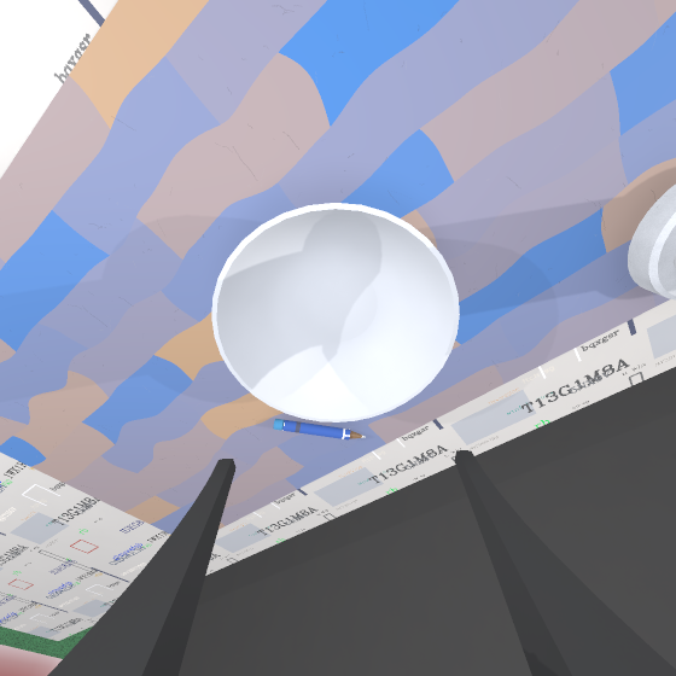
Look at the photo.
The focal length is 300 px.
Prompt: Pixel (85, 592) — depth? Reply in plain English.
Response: It's 0.480 m away.

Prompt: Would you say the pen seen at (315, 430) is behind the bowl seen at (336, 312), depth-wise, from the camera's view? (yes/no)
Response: Yes

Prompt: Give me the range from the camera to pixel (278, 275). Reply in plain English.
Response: 0.209 m, roughly.

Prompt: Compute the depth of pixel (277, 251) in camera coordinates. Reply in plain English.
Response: Roughly 0.190 m from the viewpoint.

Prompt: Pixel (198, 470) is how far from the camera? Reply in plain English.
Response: Depth: 0.330 m.

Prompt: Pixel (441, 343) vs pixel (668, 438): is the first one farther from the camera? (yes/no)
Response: No

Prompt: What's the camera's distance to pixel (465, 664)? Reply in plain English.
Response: Close to 0.415 m.

